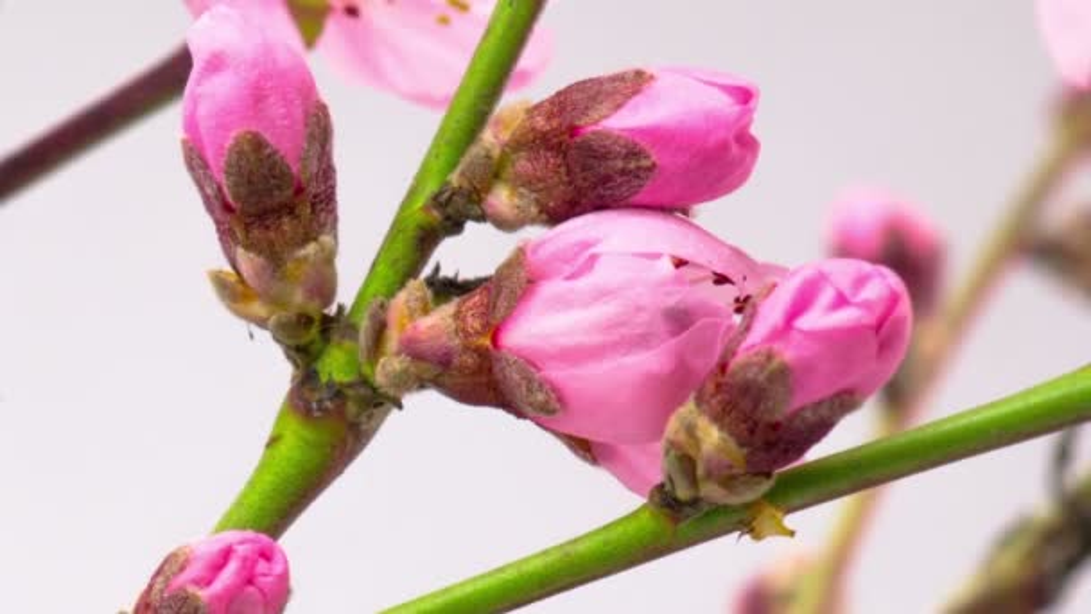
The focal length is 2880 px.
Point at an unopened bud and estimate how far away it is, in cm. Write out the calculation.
Position in the image: (593, 329)
Edges: (381, 365), (779, 271)
Apparent size = √((779 − 381)² + (365 − 271)²) = 409 px
Actual size ≈ 1.6 cm
Distance = focal length × actual size ÷ apparent size = 2880 × 1.6 ÷ 409 = 11.3 cm
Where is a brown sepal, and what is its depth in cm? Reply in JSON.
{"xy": [767, 412], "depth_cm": 10.8}
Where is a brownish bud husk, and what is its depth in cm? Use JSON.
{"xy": [567, 157], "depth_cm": 11.7}
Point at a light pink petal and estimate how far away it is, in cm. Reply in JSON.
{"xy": [643, 241], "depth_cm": 11.2}
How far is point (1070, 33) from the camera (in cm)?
13.2
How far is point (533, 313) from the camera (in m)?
0.113
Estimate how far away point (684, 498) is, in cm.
10.9
